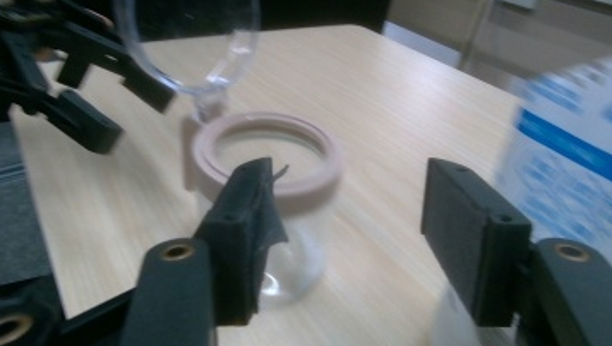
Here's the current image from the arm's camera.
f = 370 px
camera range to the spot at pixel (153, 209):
28.1 centimeters
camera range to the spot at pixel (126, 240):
25.5 centimeters
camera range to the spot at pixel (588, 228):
11.6 centimeters
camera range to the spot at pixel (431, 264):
26.8 centimeters
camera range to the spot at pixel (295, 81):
49.4 centimeters
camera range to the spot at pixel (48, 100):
22.0 centimeters
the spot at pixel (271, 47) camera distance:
58.7 centimeters
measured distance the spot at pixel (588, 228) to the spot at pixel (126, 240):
25.4 centimeters
